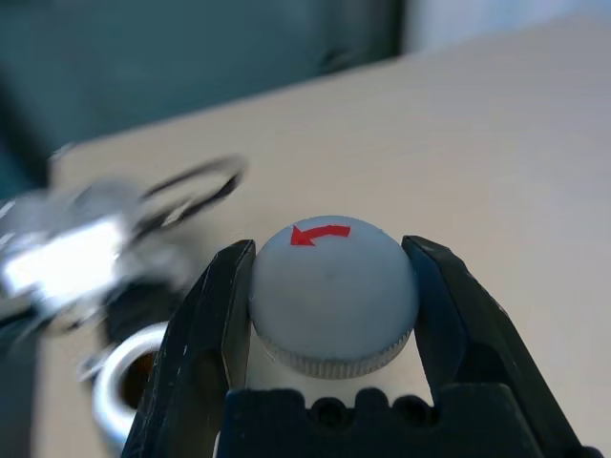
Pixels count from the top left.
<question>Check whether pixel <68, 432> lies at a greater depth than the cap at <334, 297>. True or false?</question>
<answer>true</answer>
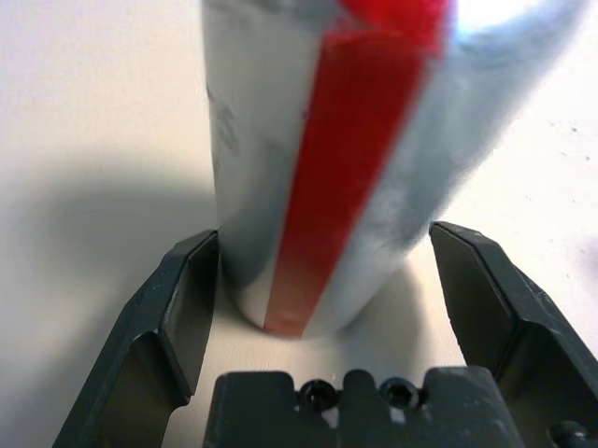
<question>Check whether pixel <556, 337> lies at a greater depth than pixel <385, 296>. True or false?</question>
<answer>false</answer>
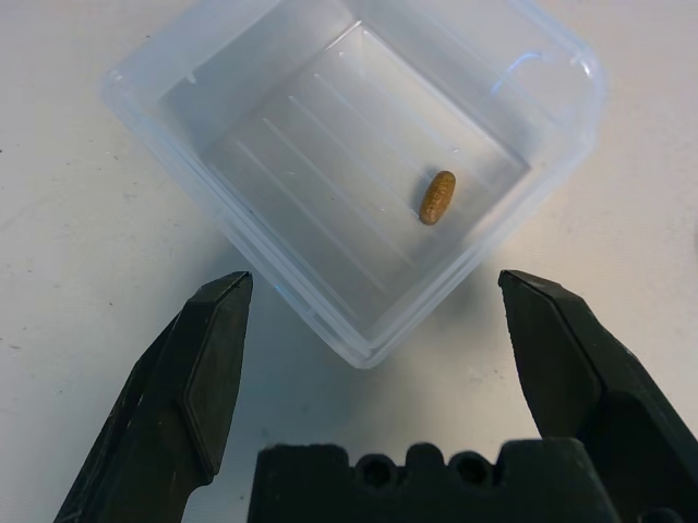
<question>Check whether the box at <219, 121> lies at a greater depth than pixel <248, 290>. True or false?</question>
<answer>true</answer>
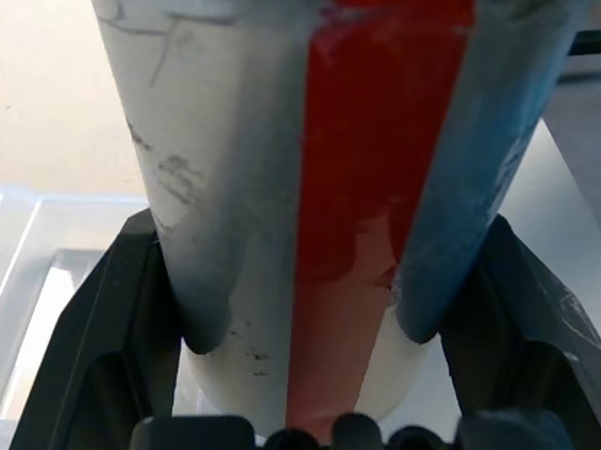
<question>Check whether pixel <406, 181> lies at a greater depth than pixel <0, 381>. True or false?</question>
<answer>false</answer>
